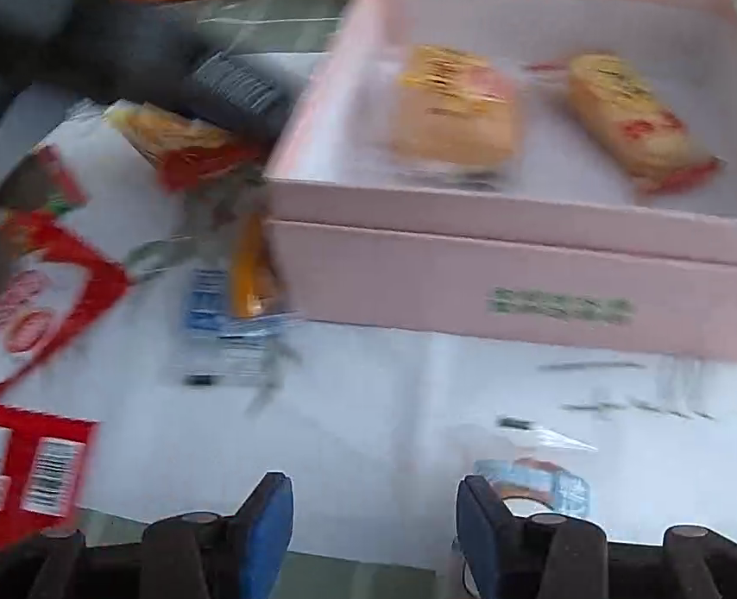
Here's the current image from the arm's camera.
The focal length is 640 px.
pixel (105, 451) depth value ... 9 in
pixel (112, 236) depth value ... 11 in
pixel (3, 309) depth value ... 10 in
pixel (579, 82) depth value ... 12 in
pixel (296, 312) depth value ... 10 in
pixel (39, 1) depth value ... 6 in
